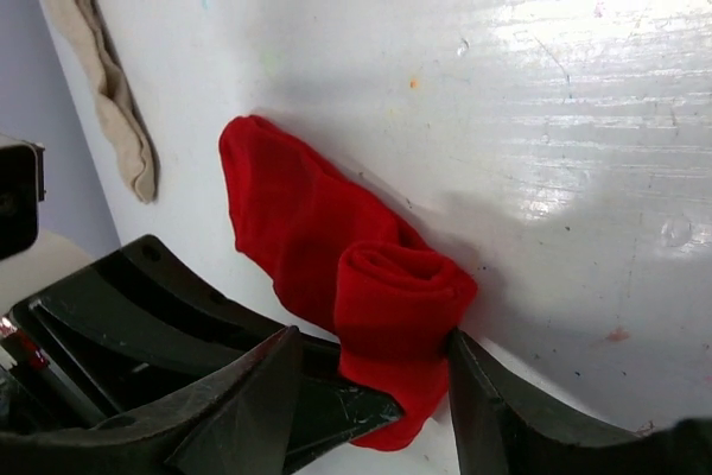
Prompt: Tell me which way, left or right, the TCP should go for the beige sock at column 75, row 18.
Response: Left.

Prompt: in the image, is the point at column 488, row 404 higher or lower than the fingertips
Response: Lower.

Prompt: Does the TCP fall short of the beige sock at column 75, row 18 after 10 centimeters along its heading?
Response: Yes.

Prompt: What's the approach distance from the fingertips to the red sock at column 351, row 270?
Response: 0.4 inches.

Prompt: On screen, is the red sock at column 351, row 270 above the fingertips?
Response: Yes.

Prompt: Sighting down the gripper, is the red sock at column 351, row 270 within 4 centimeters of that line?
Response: Yes.

